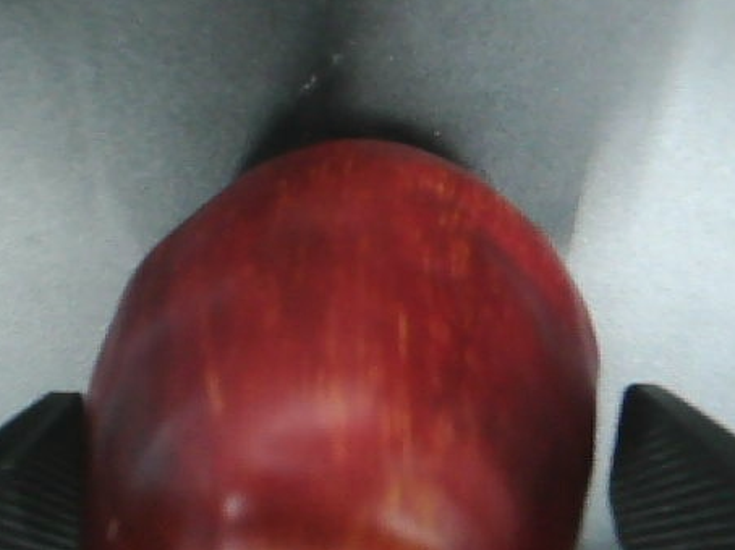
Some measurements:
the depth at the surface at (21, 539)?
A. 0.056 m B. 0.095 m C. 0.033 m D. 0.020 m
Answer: B.
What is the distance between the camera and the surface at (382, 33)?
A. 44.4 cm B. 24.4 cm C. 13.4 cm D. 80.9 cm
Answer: C.
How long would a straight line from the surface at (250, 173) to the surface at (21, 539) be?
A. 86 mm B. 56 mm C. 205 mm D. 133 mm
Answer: B.
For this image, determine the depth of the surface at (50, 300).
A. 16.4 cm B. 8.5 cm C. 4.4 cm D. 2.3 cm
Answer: A.
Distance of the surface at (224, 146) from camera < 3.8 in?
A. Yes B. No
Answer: B.
